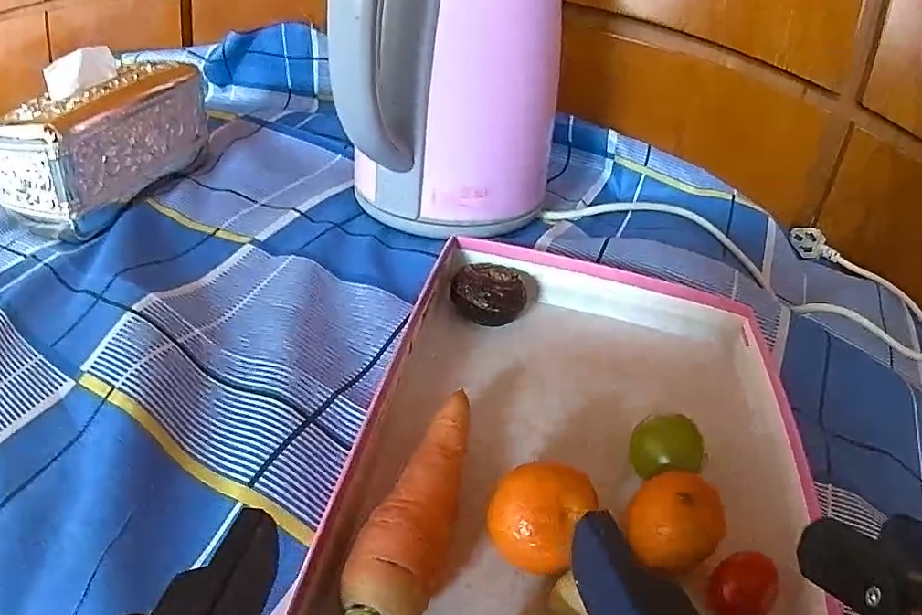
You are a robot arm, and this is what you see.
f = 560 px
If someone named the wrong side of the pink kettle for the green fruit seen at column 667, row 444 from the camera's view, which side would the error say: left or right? Left.
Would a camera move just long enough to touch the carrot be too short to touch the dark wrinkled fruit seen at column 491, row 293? Yes.
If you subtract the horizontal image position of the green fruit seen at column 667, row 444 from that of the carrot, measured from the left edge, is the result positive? No.
